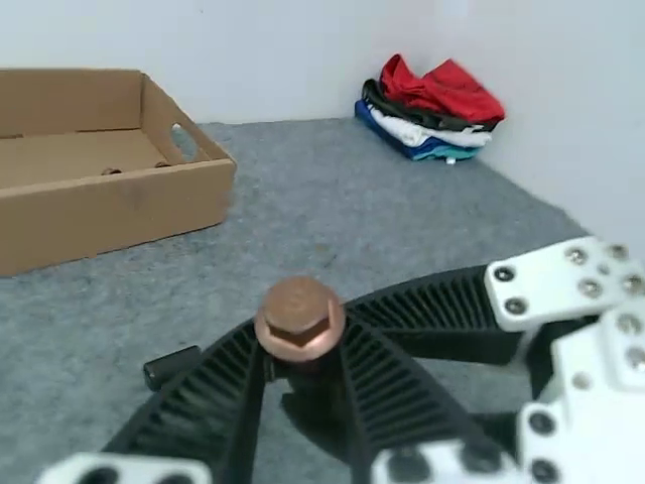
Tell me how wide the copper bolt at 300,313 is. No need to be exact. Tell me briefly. 2 cm or so.
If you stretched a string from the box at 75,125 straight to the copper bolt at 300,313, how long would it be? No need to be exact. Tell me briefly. Somewhere around 46 cm.
